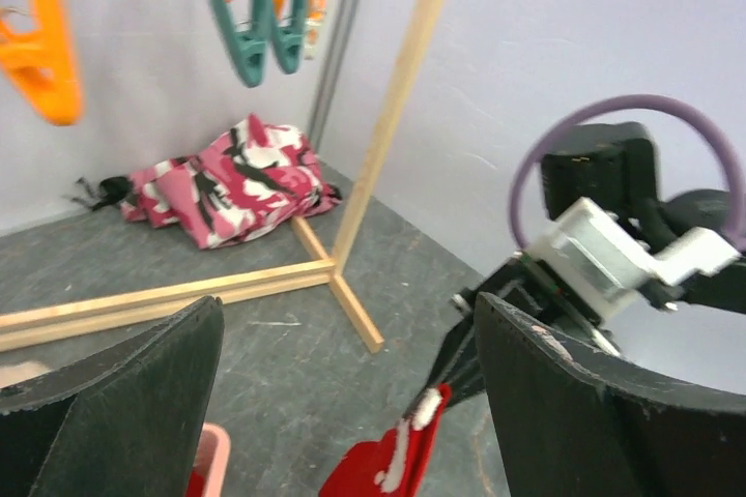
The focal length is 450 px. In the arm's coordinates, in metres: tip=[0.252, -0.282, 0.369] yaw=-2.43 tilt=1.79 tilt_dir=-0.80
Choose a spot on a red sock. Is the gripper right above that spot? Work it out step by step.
Red sock: pixel (380, 468)
Where the gripper would land: below the image
Gap right in the image ~ 0.063 m
Gap up in the image ~ 0.030 m
Image right, in the arm's axes = (cos(yaw), sin(yaw)) = (cos(-2.43), sin(-2.43)) = (-0.757, -0.653)
Image up, in the arm's axes = (-sin(yaw), cos(yaw)) = (0.653, -0.757)
Move = gap right * image right + gap up * image up = 0.063 * (-0.757, -0.653) + 0.030 * (0.653, -0.757) = (-0.028, -0.064) m
New position = tip + move = (0.252, -0.282) + (-0.028, -0.064) = (0.224, -0.346) m
Distance to move = sqrt((-0.028)**2 + (-0.064)**2) = 0.070 m
Lined up (within 0.02 m)? 0.070 >= 0.02, so no
